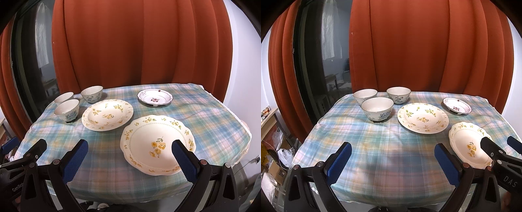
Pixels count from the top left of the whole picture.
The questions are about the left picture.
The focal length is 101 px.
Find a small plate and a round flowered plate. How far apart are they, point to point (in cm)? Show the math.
Small plate: at (155, 98), depth ≈ 51.6 cm
Round flowered plate: at (107, 115), depth ≈ 41.5 cm
Gap across the image ≈ 24.1 cm
Depth gap = 51.6 - 41.5 = 10.1 cm
Total distance = sqrt(gap across the image^2 + depth gap^2) = sqrt(24.1^2 + 10.1^2) = 26.1 cm
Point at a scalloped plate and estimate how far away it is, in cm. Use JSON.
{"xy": [156, 143], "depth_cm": 28.0}
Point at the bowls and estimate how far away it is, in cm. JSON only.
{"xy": [67, 108], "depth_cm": 41.1}
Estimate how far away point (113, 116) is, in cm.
40.7
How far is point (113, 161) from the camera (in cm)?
24.8
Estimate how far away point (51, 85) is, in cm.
173.5
